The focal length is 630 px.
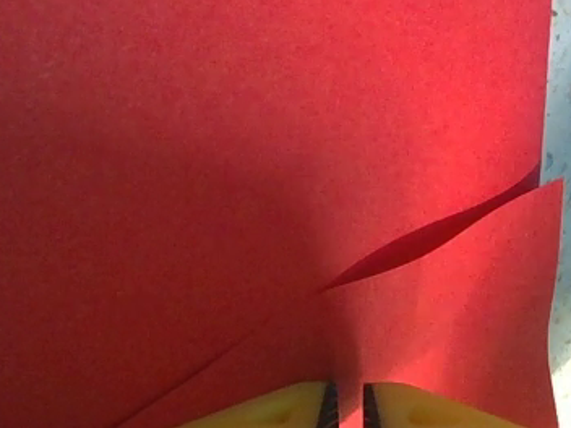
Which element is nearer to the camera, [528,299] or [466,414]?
[466,414]

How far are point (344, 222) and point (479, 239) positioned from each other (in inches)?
1.25

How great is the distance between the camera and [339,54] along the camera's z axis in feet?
0.247

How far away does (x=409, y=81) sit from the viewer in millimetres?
84

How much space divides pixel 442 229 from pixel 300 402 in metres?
0.036

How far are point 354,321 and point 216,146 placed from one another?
1.43 inches

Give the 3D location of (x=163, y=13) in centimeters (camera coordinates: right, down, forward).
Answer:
(-1.2, -1.9, 6.0)

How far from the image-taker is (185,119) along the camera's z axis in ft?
0.215

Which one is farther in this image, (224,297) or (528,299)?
(528,299)

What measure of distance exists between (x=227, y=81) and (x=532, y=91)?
6.1 cm

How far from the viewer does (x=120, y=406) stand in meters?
0.072

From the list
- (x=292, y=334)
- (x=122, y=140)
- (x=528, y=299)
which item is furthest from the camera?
(x=528, y=299)

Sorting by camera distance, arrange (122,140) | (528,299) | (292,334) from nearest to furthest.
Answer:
(122,140), (292,334), (528,299)

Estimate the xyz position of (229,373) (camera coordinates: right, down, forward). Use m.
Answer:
(-0.007, 0.020, 0.080)

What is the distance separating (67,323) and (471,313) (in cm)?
7.1

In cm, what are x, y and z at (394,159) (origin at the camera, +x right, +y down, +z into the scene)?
(1.5, -0.8, 8.7)

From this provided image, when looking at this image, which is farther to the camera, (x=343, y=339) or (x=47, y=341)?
(x=343, y=339)

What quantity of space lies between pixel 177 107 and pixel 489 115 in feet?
0.180

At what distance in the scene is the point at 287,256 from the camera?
0.264 feet

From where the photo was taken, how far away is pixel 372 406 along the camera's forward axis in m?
0.083

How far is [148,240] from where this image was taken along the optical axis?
0.222ft

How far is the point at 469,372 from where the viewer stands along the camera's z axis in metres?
0.115

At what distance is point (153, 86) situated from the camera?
2.45 inches
